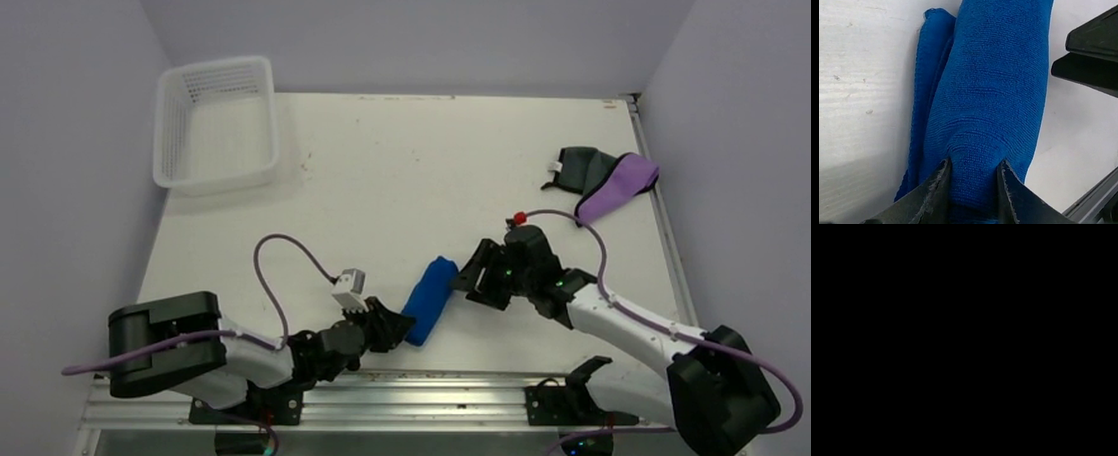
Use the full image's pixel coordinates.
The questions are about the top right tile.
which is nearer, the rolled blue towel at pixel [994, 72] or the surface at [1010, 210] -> the surface at [1010, 210]
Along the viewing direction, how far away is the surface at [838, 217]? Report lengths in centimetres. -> 14.0 centimetres
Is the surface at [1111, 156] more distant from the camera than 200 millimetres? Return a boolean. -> true
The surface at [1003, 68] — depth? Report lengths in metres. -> 0.148 metres
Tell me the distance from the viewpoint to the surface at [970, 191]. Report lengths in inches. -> 4.9 inches
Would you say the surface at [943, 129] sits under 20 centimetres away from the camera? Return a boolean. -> true
